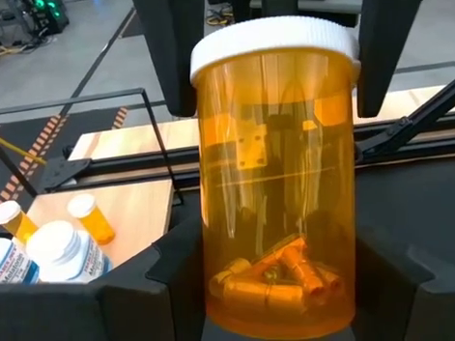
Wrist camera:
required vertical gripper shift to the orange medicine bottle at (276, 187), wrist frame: Up 29 millimeters
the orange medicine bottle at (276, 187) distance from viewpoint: 67 millimeters
